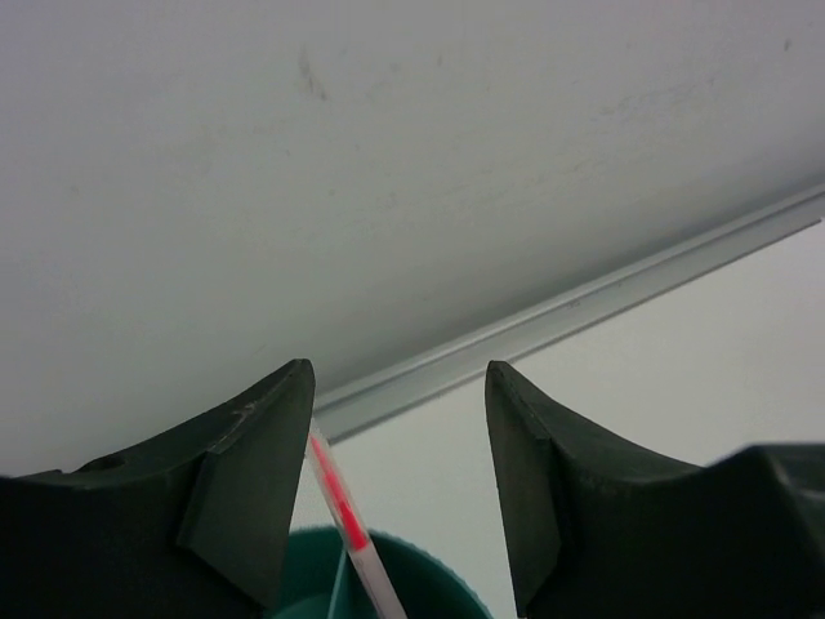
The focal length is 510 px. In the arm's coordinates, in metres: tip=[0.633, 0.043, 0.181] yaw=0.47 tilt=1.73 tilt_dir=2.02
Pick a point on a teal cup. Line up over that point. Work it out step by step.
Teal cup: at (445, 591)
Where the gripper would land: (445, 590)
Error right in the image ≈ 0.006 m
Error up in the image ≈ -0.032 m
Image right, in the arm's axes = (cos(yaw), sin(yaw)) = (cos(0.47), sin(0.47)) = (0.892, 0.453)
Image up, in the arm's axes = (-sin(yaw), cos(yaw)) = (-0.453, 0.892)
Move = error right × image right + error up × image up = 0.006 × (0.892, 0.453) + (-0.032) × (-0.453, 0.892) = (0.020, -0.026) m
Target = tip + move = (0.633, 0.043) + (0.020, -0.026) = (0.653, 0.017) m
Distance to move = √(0.020² + (-0.026)²) = 0.033 m
Lined up to begin with (within 0.02 m)? 0.033 ≥ 0.02, so no
